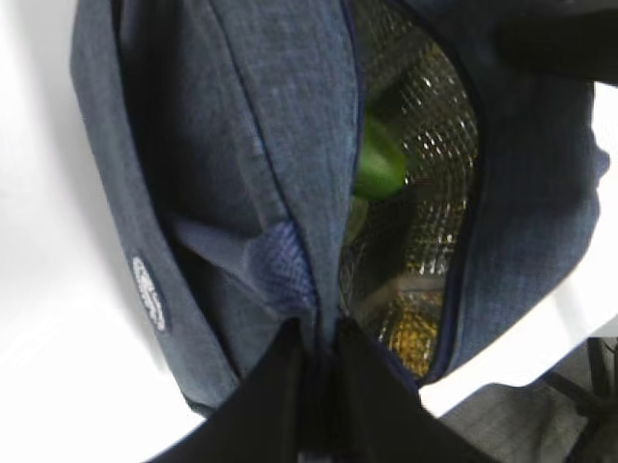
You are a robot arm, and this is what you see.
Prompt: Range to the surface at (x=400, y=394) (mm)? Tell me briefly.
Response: Roughly 82 mm.

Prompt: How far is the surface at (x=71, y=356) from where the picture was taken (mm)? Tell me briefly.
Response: Around 237 mm.

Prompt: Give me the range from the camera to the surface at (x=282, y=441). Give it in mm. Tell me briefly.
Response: Its depth is about 66 mm.

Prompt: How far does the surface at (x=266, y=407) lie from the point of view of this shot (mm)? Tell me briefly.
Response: It's about 77 mm away.

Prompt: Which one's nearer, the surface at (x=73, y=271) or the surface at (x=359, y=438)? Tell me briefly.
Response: Looks like the surface at (x=359, y=438).

